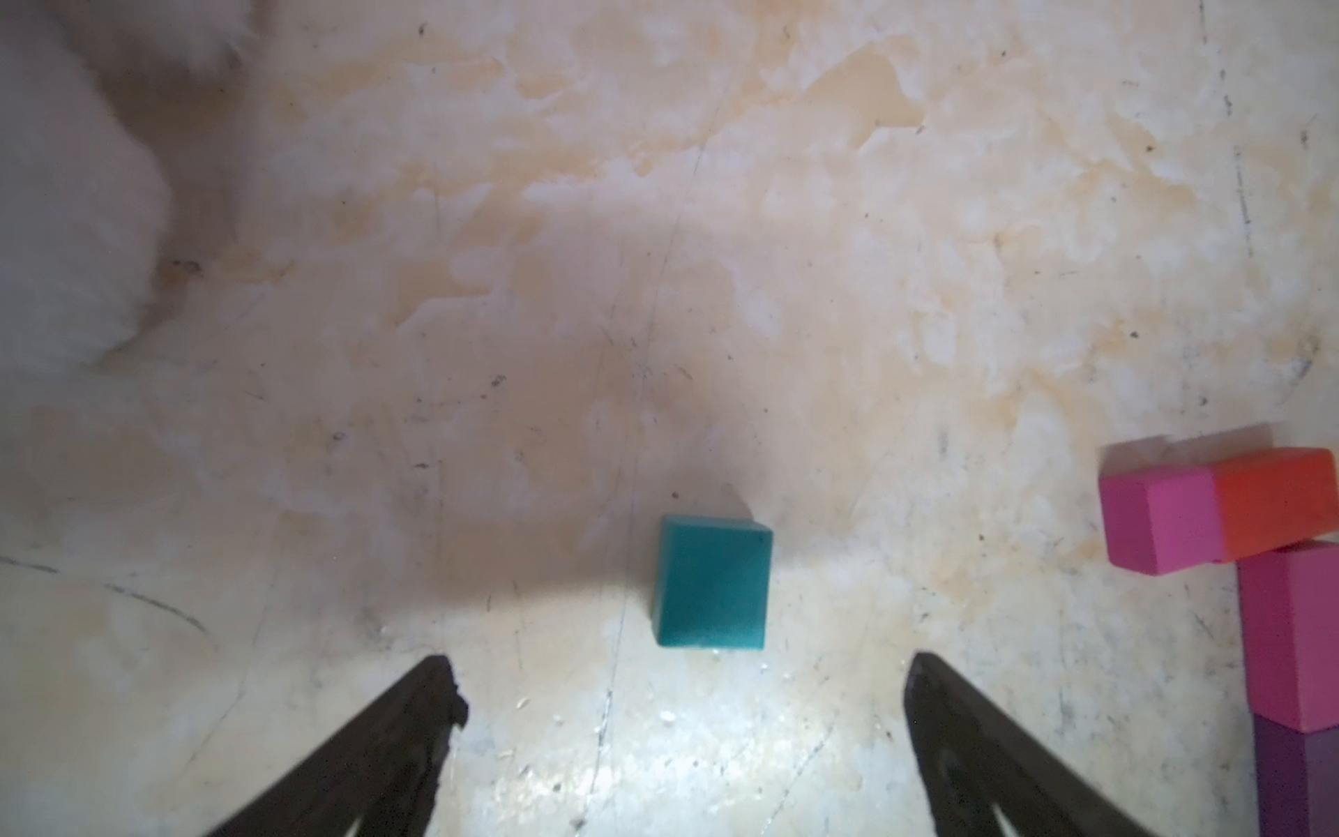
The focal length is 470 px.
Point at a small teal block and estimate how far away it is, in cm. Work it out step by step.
Location: (708, 608)
Edge pixels: (658, 579), (768, 588)
Size in the image = √((768 − 658)² + (588 − 579)²) = 110 px
Physical size ≈ 3.0 cm
Distance = focal length × physical size ÷ size in the image = 470 × 3.0 ÷ 110 = 12.8 cm
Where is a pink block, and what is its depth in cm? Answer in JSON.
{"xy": [1160, 503], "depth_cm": 15.6}
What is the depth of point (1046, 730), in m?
0.16
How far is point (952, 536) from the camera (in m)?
0.16
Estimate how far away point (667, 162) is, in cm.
14.0
